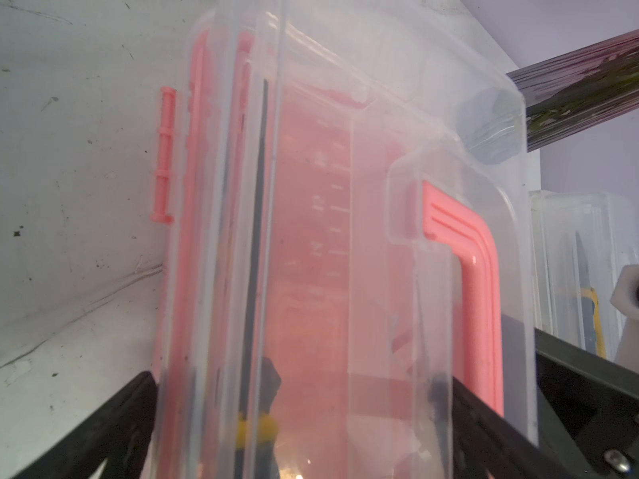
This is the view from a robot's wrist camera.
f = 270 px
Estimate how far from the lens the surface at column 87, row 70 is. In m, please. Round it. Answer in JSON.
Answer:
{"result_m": 0.13}
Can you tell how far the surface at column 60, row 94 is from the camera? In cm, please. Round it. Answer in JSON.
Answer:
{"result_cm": 13}
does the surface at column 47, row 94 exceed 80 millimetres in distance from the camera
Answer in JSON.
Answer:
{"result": true}
